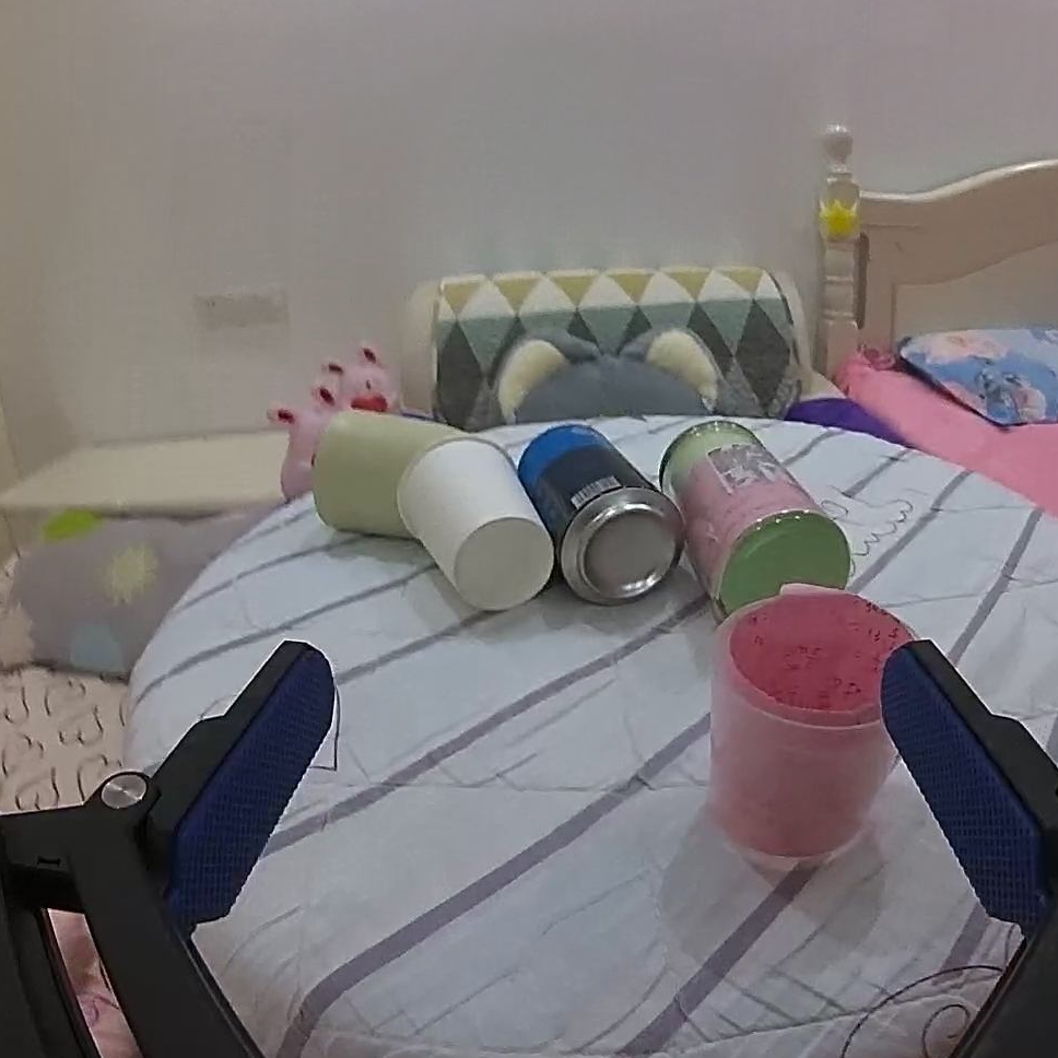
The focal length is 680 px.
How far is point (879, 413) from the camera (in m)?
1.114
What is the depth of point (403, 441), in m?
0.381
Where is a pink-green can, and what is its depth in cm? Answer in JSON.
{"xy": [754, 530], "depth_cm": 27.7}
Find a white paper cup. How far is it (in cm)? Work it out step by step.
Position in the image: (468, 510)
Edge pixels: (428, 550), (528, 498)
Size in the image = √((528 − 428)² + (550 − 498)²) = 113 px
True size ≈ 5.6 cm
Distance = focal length × true size / size in the image = 680 × 5.6 / 113 = 33.7 cm
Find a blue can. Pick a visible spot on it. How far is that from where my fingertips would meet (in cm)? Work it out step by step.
Where the fingertips would meet: pixel (600, 629), depth ≈ 13.1 cm
Blue can: pixel (614, 526), depth ≈ 31.6 cm
Forward = object depth − fingertip depth = 31.6 − 13.1 = 18.5 cm
Right of the fingertips ≈ 0.6 cm
Down from the fingertips ≈ -0.1 cm
Straight-line distance = √(forward² + right² + down²) = √(18.5² + 0.6² + (-0.1)²) = 18.5 cm
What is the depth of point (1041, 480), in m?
0.785
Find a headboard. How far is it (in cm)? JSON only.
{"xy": [1057, 239], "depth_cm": 127.3}
